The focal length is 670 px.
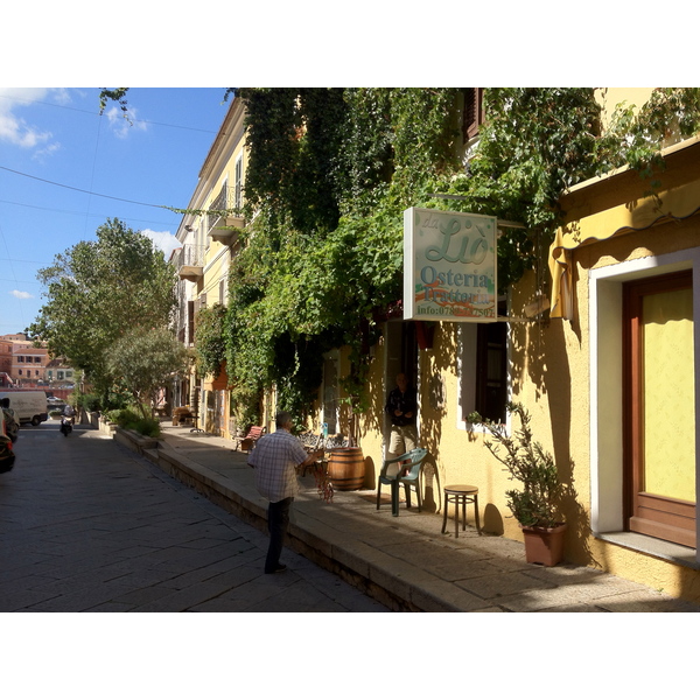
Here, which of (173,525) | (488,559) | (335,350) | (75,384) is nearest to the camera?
(488,559)

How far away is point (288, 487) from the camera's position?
21.4ft

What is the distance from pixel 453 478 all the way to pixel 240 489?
3703mm

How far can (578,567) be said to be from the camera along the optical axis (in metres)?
5.87

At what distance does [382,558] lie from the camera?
6102mm

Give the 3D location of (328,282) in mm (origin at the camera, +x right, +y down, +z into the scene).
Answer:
(-286, -889, 8828)

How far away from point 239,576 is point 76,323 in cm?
2636

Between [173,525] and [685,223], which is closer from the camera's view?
[685,223]

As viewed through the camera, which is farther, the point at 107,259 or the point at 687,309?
the point at 107,259

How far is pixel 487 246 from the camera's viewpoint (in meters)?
6.28

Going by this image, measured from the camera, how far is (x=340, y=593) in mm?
5949

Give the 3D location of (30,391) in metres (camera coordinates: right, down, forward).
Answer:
(-19.92, 2.59, 41.59)

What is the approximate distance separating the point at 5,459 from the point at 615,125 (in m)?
12.2

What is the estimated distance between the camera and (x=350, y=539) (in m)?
6.89

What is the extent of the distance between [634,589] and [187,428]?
26443 mm

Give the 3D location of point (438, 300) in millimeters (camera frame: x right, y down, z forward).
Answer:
(801, -451, 6062)

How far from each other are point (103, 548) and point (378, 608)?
364cm

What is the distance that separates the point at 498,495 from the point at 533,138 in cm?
369

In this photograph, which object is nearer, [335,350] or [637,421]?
[637,421]

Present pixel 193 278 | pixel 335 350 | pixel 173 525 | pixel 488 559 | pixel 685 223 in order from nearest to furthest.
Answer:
pixel 685 223 < pixel 488 559 < pixel 173 525 < pixel 335 350 < pixel 193 278

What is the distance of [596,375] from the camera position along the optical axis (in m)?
5.82

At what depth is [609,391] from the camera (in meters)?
5.87

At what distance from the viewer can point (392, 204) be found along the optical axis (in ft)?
27.8
